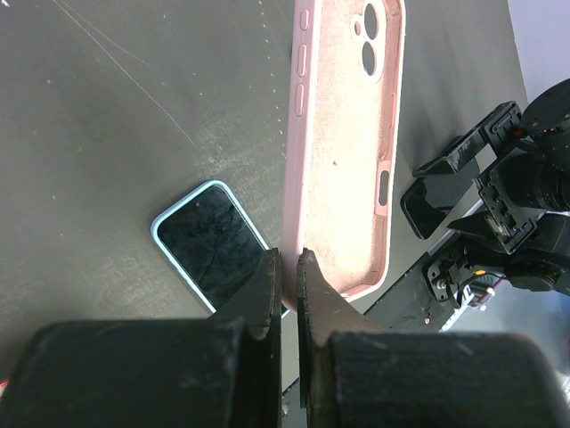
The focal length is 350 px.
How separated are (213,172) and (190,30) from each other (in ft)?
0.388

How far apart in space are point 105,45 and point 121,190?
0.109m

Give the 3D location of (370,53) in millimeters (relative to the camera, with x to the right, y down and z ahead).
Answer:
(40, -79, 170)

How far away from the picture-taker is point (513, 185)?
13.72 inches

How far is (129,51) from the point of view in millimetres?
265

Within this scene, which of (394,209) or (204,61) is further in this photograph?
(394,209)

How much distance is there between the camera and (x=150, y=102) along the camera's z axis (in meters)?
0.277

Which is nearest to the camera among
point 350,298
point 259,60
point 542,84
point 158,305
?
point 350,298

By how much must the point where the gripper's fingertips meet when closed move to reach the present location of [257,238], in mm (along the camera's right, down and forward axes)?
(-30, 3, 175)

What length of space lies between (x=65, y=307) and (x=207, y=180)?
0.147m

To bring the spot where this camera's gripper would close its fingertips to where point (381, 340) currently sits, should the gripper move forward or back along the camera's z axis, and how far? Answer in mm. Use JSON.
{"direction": "back", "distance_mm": 116}

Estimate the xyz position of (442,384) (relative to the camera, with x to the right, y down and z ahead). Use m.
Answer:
(0.013, 0.015, 0.030)

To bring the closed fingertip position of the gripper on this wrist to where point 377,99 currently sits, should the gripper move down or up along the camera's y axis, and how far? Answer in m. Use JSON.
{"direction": "up", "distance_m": 0.078}

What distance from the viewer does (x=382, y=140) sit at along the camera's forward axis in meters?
0.182

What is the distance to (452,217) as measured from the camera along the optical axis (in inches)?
19.32

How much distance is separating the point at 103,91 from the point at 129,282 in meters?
0.149

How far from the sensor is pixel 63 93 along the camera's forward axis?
0.247 metres

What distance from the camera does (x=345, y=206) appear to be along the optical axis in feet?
0.551

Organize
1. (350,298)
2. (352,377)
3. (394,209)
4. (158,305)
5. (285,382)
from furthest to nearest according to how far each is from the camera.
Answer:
(394,209)
(285,382)
(158,305)
(350,298)
(352,377)

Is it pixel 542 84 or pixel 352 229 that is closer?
pixel 352 229

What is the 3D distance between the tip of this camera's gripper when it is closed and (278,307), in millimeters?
61

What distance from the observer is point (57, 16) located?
9.47 inches

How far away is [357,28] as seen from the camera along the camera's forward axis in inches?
6.34

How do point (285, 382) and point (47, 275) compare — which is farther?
point (285, 382)

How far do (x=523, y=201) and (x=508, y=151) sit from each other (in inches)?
2.11

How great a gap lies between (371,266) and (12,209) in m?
0.244

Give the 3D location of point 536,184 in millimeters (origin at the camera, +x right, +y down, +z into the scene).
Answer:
(234, -29, 325)
